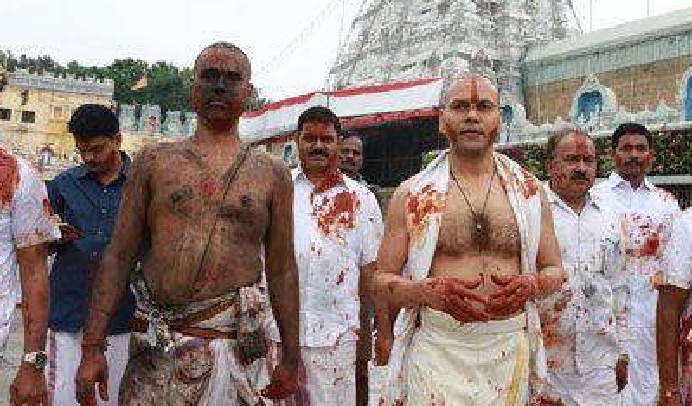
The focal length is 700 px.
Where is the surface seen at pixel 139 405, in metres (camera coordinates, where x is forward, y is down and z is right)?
(2.61, 0.72, -0.72)

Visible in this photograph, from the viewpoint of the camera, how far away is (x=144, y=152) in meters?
2.66

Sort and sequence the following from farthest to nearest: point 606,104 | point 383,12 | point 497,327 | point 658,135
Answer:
point 383,12 > point 606,104 > point 658,135 > point 497,327

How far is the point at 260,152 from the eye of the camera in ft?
9.23

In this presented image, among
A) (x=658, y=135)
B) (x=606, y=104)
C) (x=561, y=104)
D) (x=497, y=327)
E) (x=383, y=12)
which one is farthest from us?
(x=383, y=12)

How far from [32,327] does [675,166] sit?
13.4m

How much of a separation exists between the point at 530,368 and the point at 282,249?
109cm

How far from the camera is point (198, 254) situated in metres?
2.60

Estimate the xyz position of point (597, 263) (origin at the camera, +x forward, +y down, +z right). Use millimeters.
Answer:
(3554, 319, 1319)

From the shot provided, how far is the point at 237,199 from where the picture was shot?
2659 millimetres

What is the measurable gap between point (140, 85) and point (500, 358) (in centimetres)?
4400

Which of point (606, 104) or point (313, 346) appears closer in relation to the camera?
point (313, 346)

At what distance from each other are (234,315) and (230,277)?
0.14m

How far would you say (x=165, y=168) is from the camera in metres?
2.66

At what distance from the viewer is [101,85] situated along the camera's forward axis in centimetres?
4998

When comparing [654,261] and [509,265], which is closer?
[509,265]

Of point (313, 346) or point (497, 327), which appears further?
point (313, 346)

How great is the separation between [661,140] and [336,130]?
1193 cm

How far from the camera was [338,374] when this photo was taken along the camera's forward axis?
12.1ft

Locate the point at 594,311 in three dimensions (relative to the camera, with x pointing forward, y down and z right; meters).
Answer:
(3.44, 0.55, 1.26)

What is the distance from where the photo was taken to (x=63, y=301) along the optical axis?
3.60m

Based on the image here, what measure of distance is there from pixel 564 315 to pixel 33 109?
50.0m

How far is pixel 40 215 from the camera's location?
3.04 metres
